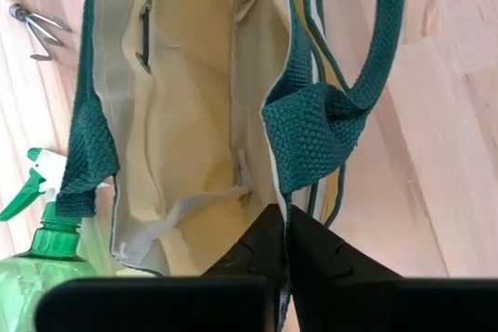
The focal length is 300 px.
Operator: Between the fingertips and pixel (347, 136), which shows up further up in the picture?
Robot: Pixel (347, 136)
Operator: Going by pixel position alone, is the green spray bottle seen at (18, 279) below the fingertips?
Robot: Yes
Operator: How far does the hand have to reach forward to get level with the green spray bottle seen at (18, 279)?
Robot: 89 millimeters
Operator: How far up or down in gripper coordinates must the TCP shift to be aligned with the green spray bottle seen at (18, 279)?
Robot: Down: 104 millimeters
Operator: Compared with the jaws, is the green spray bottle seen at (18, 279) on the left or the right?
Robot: Left
